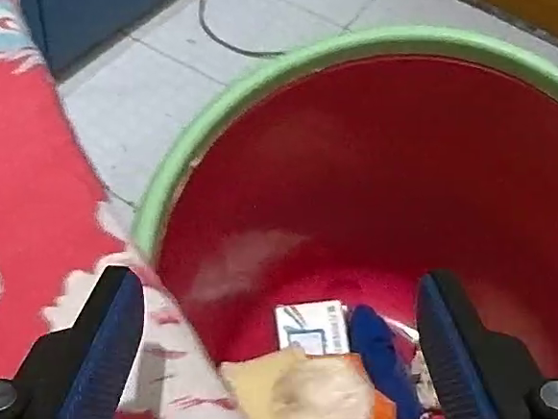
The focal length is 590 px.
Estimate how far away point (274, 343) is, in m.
0.42
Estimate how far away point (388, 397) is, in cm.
36.9
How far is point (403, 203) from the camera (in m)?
0.38
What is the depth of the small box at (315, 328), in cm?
44.0
